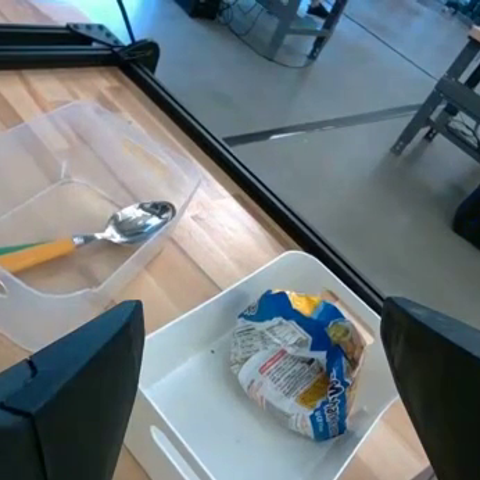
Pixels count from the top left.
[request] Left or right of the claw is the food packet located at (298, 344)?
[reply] right
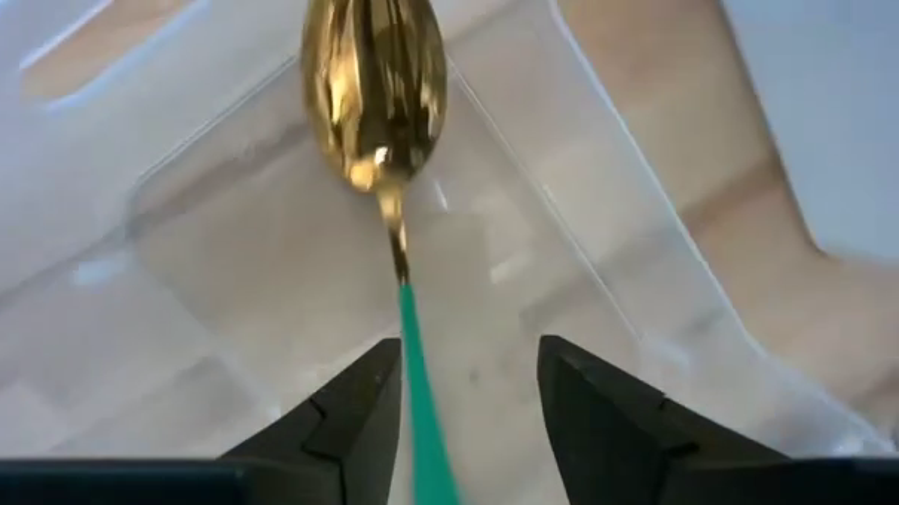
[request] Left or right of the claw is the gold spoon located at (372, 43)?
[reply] left
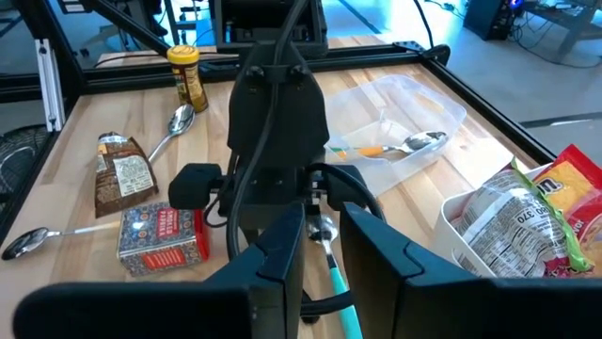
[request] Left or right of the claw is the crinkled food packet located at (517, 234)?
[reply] right
